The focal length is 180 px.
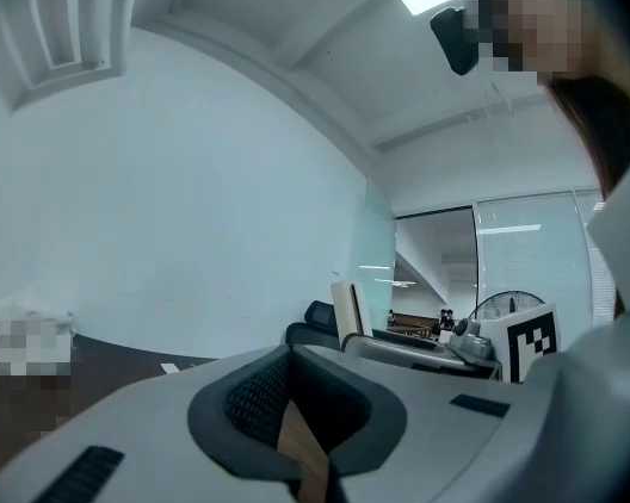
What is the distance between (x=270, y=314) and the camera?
104.7 cm

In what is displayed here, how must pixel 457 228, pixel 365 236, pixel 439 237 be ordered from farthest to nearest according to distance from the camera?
1. pixel 439 237
2. pixel 457 228
3. pixel 365 236

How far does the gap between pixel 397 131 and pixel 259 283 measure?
290.7 cm

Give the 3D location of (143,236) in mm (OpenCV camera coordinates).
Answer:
(-778, -80, 613)

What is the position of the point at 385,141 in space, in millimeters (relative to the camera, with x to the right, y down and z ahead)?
(1161, -1754, 2603)

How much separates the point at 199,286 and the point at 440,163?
3173 mm

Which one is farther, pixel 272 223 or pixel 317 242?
pixel 317 242

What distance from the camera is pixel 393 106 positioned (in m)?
2.15

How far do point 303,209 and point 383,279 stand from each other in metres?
1.26

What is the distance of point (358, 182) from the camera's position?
1934mm

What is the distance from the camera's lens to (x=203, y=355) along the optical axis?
0.74m

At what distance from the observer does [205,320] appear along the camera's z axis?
777mm

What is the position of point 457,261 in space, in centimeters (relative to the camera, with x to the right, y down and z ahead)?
(503.5, 30.1, 562.3)

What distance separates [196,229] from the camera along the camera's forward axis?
2.598 ft

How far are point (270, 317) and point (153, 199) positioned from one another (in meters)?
0.92

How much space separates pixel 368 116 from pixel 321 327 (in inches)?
116.00

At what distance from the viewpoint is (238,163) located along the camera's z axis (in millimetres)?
980

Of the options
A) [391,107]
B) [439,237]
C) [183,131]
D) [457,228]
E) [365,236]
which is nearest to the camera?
[183,131]

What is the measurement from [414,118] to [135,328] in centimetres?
359.8

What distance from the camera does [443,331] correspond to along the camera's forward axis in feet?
10.86

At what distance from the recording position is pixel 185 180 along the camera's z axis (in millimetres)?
763

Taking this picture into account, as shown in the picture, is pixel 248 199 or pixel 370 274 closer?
pixel 248 199

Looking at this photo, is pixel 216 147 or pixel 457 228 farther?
pixel 457 228
